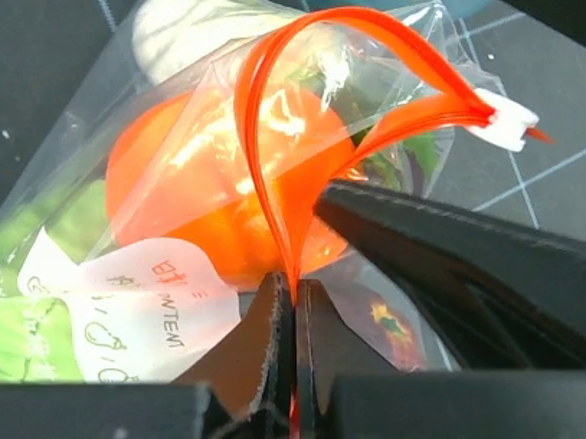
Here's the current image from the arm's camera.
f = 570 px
### Compared with the jaws, is the orange at (179, 183) on the left or the right?
Left

### how far do I still have to push forward to be even with the orange at (179, 183)
0.8 inches

